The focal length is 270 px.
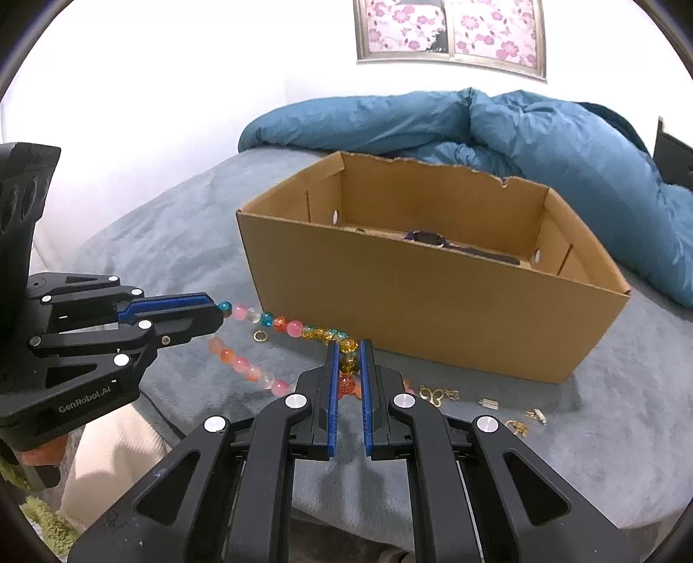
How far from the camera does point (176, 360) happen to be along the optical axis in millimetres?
205

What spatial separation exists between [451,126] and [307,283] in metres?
0.651

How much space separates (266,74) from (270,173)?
5.615 feet

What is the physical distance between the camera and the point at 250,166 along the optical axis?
2.298 ft

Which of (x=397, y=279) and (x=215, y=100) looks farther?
(x=215, y=100)

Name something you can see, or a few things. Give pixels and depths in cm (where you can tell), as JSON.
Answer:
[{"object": "bead necklace", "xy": [299, 328]}, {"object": "cardboard box", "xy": [433, 303], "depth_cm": 17.0}, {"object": "bed", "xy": [607, 433]}]

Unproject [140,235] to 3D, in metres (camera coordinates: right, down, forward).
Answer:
(-0.423, -0.098, 0.399)

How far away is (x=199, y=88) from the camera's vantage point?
1120 millimetres

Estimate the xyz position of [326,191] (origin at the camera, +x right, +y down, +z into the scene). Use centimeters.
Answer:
(-3.5, -12.0, 32.6)

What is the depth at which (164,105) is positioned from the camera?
0.975 metres

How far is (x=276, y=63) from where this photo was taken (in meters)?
1.562

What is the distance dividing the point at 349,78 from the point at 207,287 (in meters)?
2.052

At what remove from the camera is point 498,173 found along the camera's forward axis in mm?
548

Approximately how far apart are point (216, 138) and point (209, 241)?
1553 mm

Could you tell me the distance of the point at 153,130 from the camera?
990mm

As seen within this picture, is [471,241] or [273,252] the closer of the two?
[273,252]

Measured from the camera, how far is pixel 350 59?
1488 mm

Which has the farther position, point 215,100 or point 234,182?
point 215,100
